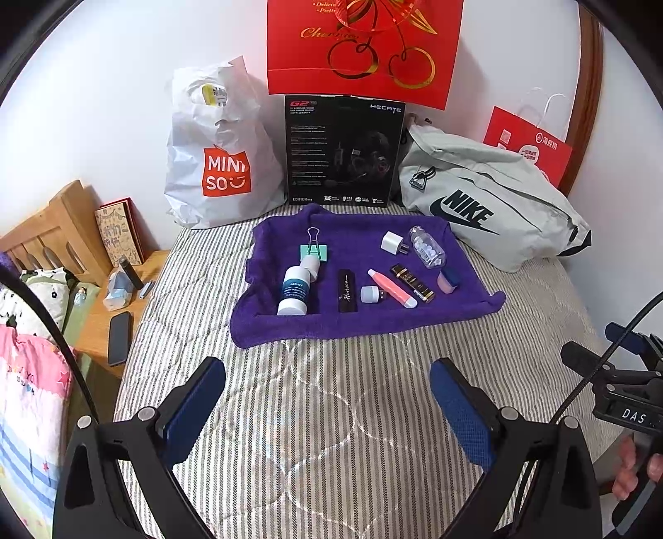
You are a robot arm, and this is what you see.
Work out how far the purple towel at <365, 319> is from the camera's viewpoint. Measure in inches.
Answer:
11.9in
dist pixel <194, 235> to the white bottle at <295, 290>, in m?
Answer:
0.282m
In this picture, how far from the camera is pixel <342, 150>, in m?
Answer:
0.416m
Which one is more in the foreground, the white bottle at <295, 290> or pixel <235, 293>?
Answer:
The white bottle at <295, 290>
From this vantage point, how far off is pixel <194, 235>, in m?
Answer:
0.448m
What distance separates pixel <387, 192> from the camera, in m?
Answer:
0.488m
